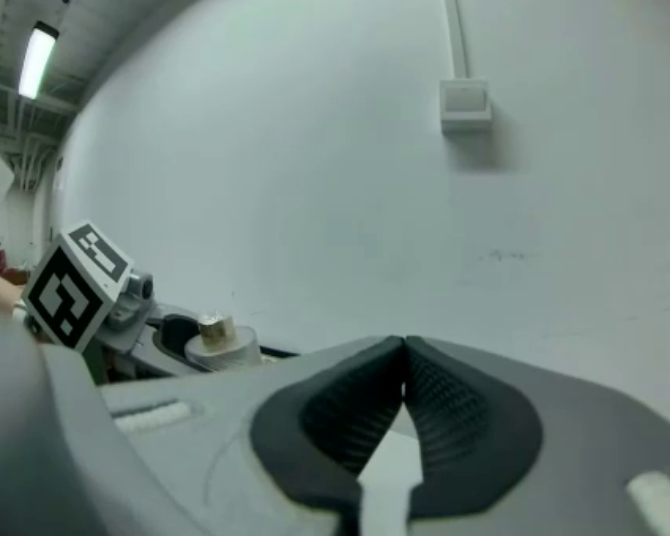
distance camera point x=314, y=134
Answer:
Approx. 0.447 metres
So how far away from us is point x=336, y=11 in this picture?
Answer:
Approx. 0.395 metres
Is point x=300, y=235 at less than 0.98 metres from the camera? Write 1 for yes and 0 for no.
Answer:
1
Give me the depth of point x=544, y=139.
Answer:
Approx. 0.262 metres
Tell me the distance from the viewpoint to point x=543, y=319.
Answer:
Approx. 0.310 metres
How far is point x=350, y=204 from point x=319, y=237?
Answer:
Approx. 0.089 metres
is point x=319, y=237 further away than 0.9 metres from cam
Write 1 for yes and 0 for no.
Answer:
0
